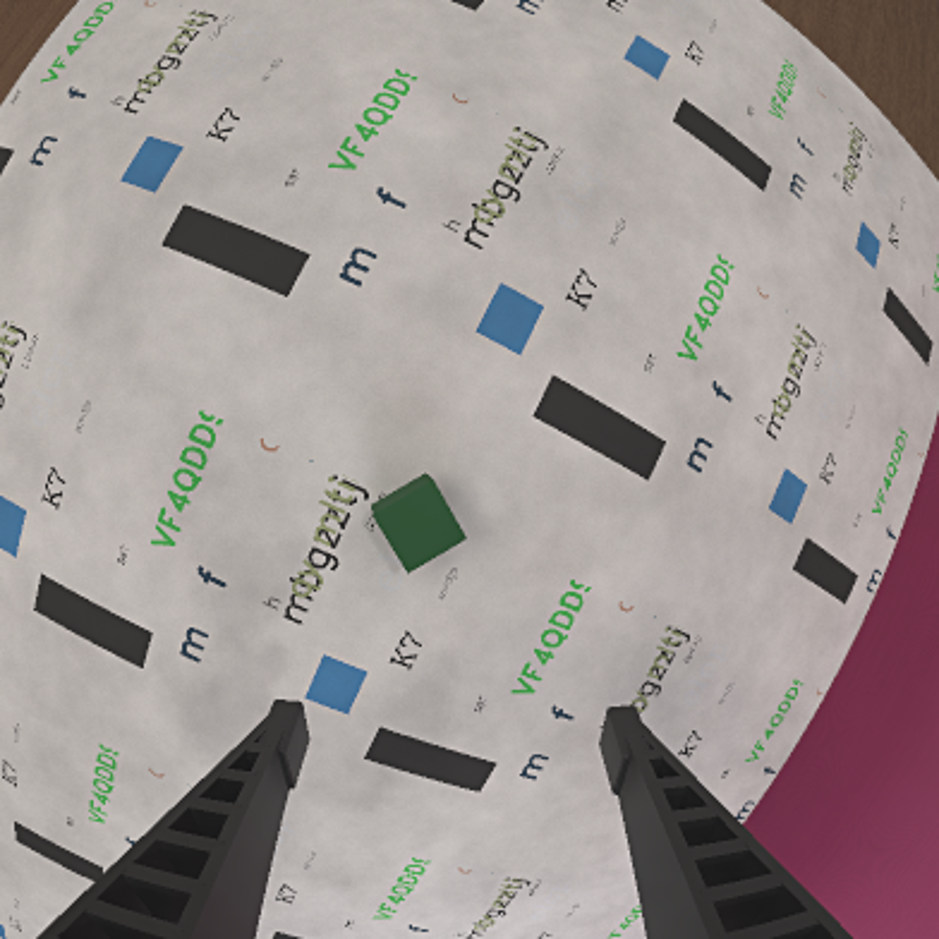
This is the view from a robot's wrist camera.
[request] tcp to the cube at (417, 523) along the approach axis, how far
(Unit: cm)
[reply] 11.1 cm
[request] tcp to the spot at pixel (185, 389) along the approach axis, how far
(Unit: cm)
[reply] 13.4 cm
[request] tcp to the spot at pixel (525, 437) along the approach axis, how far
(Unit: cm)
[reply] 15.7 cm
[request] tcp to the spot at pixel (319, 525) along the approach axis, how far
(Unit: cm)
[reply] 13.1 cm
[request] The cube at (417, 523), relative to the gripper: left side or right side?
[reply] Left
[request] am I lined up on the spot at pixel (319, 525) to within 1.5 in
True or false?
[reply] False
